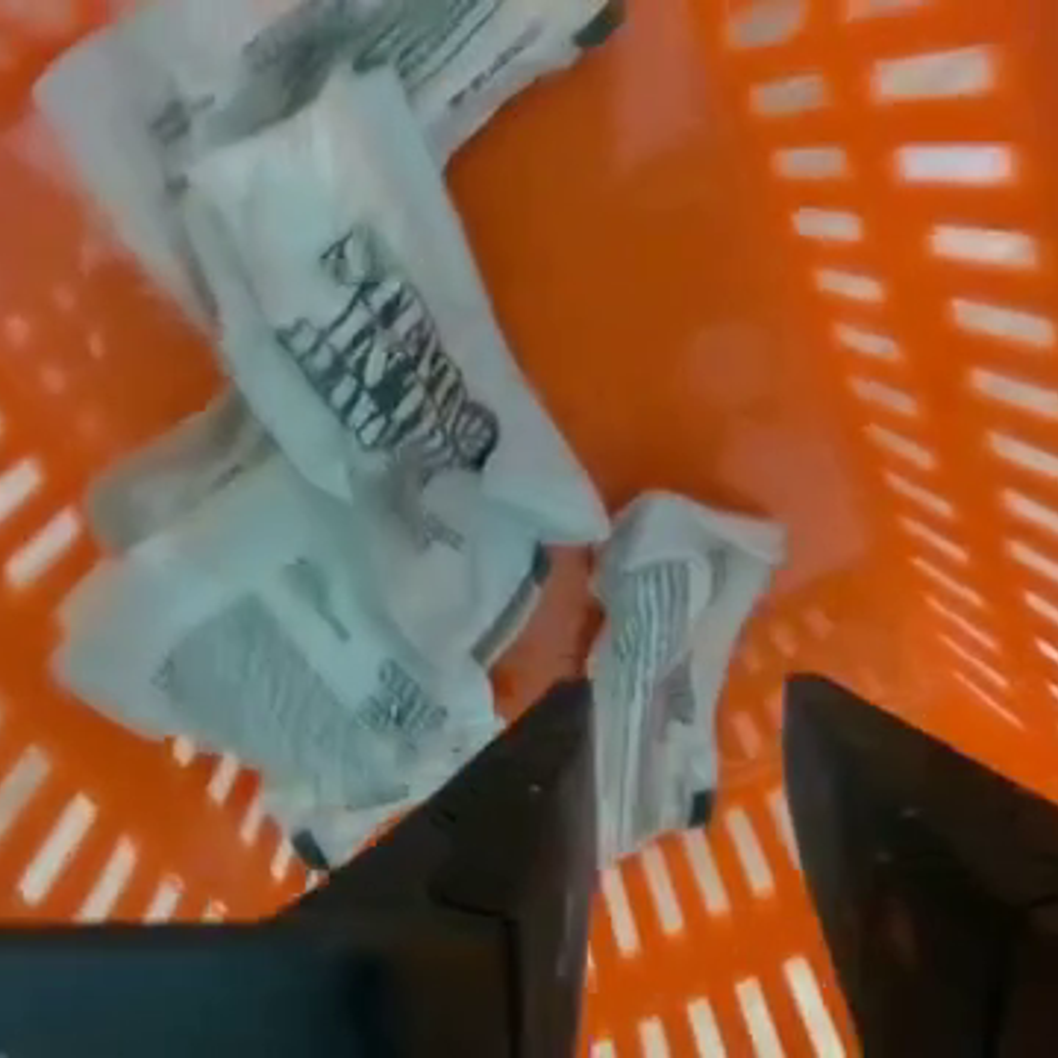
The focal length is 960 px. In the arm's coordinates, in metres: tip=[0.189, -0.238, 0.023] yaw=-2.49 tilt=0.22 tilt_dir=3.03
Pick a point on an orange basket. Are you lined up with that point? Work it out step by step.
Orange basket: pixel (827, 210)
Going straight down, the gripper lands at: (661, 646)
Error right in the picture ≈ 0.017 m
Error up in the picture ≈ 0.051 m
Picture right, in the arm's axes = (cos(yaw), sin(yaw)) = (cos(-2.49), sin(-2.49)) = (-0.795, -0.606)
Picture up, in the arm's axes = (-sin(yaw), cos(yaw)) = (0.606, -0.795)
Move = error right * picture right + error up * picture up = 0.017 * (-0.795, -0.606) + 0.051 * (0.606, -0.795) = (0.017, -0.051) m
Goal = tip + move = (0.189, -0.238) + (0.017, -0.051) = (0.206, -0.289) m
Distance to move = sqrt(0.017^2 + (-0.051)^2) = 0.054 m
Lined up (within 0.02 m)? 0.054 >= 0.02, so no
